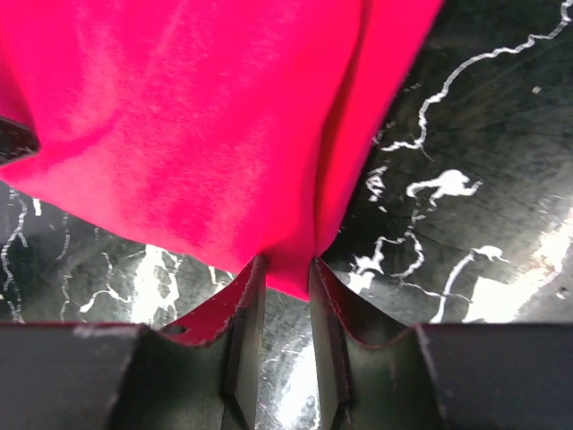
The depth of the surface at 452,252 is 13.2 cm.
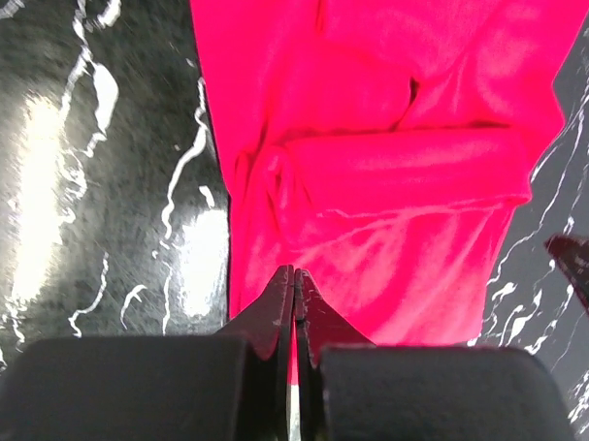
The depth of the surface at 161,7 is 16.1 cm.
